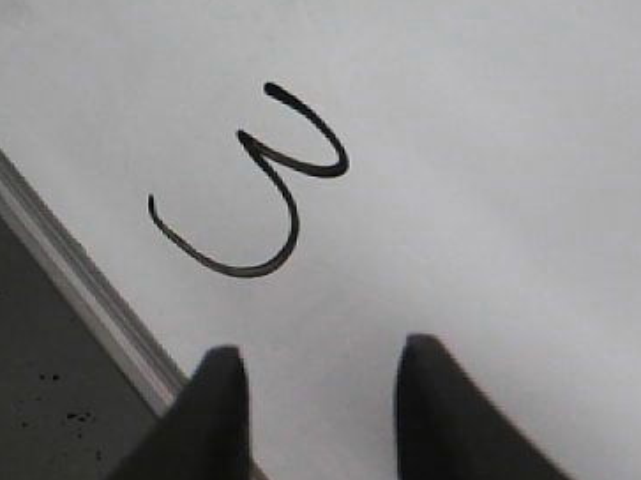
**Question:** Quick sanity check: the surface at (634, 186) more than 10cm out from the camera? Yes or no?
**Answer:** Yes.

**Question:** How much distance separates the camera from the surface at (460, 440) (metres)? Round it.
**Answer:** 0.09m.

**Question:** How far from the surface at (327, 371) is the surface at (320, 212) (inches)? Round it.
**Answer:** 2in.

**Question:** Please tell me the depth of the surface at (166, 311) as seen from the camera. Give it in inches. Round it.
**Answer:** 12in.

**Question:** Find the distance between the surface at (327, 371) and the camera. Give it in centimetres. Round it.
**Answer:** 28cm.

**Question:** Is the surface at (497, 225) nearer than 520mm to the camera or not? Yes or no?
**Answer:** Yes.

